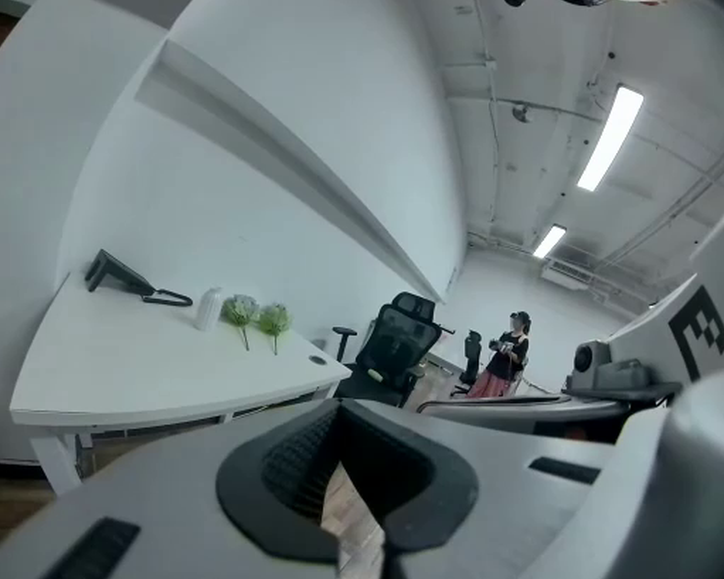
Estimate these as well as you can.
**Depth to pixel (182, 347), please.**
377 mm

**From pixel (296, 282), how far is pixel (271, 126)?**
776 mm

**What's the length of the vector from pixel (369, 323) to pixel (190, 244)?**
1748 mm

